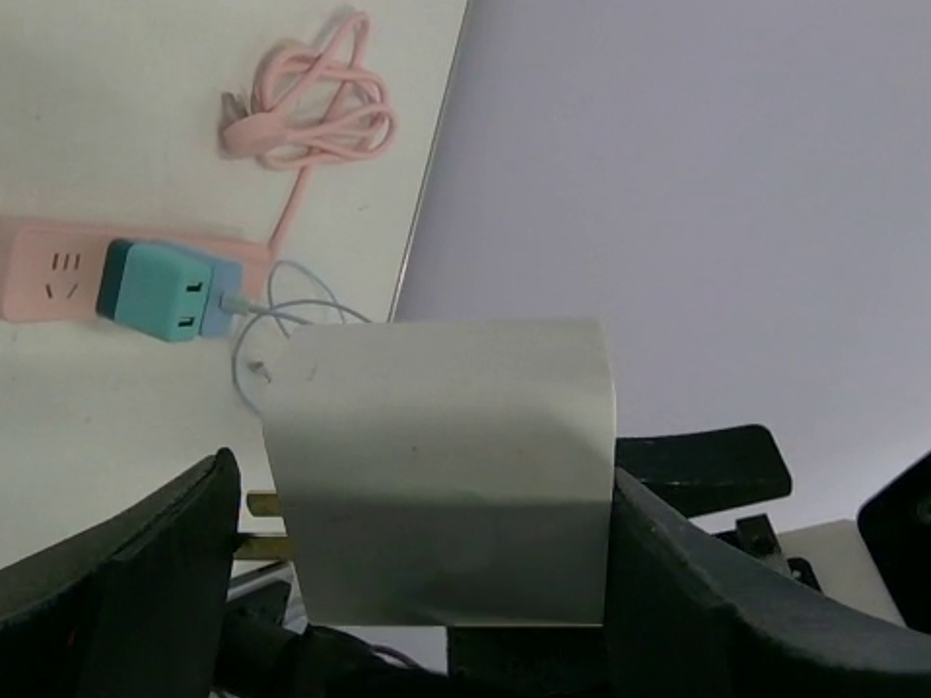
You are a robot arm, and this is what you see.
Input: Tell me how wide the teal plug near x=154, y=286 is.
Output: 5.1 centimetres.
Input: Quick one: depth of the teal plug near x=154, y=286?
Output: 36.4 centimetres.
